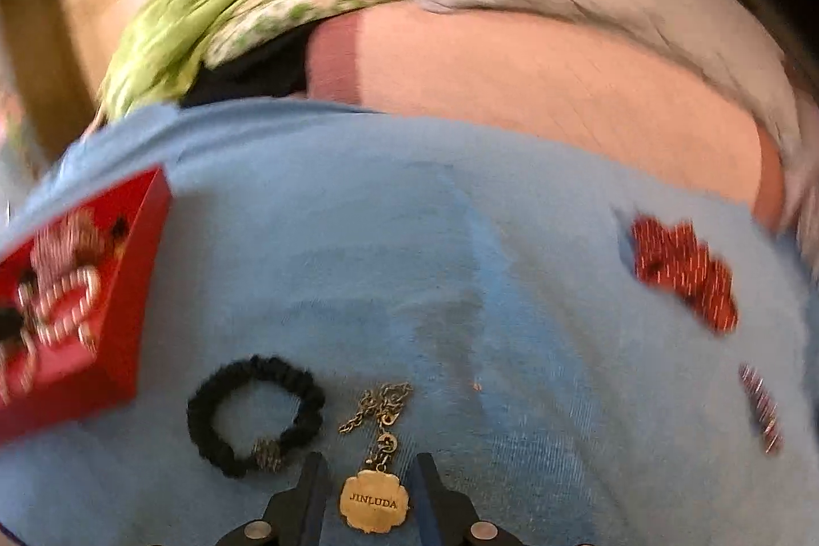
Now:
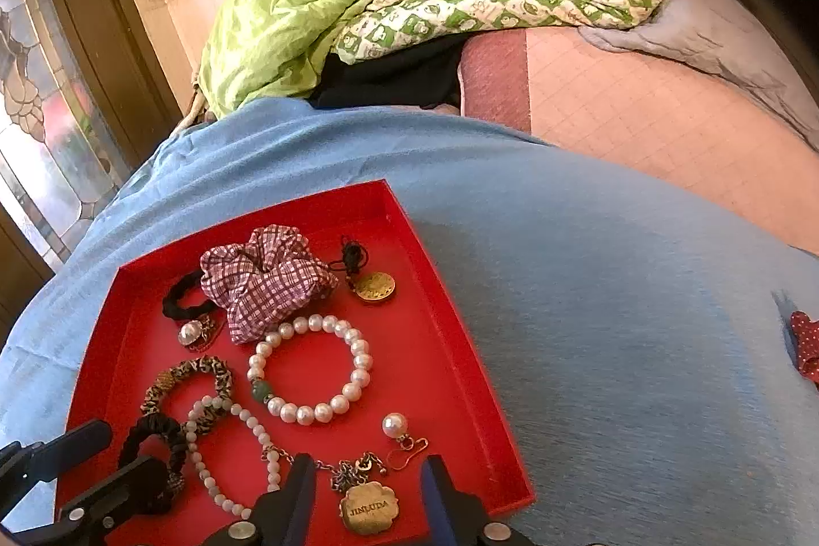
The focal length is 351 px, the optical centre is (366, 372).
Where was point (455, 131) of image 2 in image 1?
[279, 113]
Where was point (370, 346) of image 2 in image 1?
[104, 287]
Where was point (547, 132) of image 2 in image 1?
[380, 101]
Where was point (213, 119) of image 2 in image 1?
[108, 124]
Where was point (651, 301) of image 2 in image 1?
[371, 215]
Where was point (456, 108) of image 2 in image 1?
[304, 93]
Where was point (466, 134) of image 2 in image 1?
[287, 114]
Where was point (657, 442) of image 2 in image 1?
[296, 340]
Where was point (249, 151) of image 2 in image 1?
[114, 153]
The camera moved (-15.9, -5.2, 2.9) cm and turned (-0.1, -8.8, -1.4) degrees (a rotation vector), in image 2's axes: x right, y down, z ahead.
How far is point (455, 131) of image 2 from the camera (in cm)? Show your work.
Match in image 1: (279, 113)
Lens distortion: too large to triangulate
Estimated depth: about 35.1 cm
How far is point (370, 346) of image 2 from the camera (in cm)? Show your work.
Match in image 1: (104, 287)
Lens distortion: too large to triangulate
Estimated depth: about 19.5 cm
